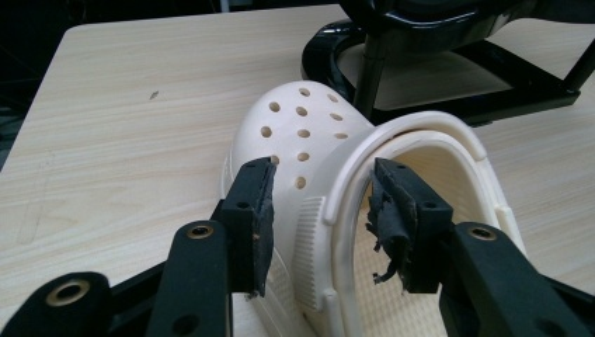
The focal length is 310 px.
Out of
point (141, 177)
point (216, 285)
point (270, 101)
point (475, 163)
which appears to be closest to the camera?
point (216, 285)

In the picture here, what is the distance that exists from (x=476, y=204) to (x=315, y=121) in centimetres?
9.6

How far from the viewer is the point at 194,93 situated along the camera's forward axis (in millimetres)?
314

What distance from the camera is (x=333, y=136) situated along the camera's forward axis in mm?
169

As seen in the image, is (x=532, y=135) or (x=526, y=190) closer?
(x=526, y=190)

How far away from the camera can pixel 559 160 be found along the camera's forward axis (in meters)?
0.264

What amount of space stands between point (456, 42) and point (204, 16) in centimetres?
39.4

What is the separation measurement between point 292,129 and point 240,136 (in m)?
0.032

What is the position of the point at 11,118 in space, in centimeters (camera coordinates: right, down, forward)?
(-111.0, -19.5, 117.5)

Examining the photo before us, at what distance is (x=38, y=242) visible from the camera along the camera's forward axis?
0.625 ft

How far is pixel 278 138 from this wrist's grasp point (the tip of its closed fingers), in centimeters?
6.7

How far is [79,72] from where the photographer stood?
337mm

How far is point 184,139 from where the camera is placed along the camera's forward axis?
0.866 feet

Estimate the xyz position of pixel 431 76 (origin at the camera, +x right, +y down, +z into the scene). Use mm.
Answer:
(158, -109, 359)

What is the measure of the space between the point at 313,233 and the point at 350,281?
1.8 cm

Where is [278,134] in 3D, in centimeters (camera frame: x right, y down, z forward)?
(-1.1, -2.0, 17.4)

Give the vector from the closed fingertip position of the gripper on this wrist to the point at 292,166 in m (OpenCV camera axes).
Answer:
(-0.007, 0.003, 0.047)

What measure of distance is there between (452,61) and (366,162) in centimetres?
36.8

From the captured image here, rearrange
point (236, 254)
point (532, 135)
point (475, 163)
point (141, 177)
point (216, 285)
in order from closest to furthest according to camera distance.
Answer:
point (216, 285) → point (236, 254) → point (475, 163) → point (141, 177) → point (532, 135)

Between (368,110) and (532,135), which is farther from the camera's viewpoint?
(532,135)

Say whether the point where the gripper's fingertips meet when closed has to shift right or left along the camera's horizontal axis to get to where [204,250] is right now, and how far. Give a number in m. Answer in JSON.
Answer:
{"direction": "left", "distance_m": 0.024}

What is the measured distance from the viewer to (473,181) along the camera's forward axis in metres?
0.124

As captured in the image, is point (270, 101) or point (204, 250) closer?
point (204, 250)

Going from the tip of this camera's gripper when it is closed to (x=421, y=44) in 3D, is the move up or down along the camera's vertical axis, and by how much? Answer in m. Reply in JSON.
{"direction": "up", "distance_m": 0.075}

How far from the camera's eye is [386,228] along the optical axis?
82mm

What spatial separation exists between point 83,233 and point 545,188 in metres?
0.339

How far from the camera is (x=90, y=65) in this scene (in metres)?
0.348
